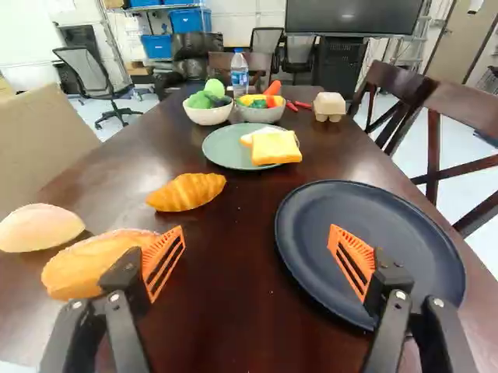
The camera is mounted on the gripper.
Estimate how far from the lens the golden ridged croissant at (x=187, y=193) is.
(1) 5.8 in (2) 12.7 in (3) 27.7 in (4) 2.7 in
(2) 12.7 in
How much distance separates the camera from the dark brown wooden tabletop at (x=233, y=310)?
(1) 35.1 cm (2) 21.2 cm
(2) 21.2 cm
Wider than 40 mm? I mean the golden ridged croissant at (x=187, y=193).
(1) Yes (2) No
(1) Yes
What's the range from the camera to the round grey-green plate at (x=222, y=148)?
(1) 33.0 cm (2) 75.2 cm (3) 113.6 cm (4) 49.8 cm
(4) 49.8 cm
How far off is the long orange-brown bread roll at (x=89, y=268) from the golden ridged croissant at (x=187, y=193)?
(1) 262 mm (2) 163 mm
(2) 163 mm
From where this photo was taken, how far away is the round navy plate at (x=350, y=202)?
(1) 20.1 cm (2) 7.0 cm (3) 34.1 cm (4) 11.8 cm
(3) 34.1 cm
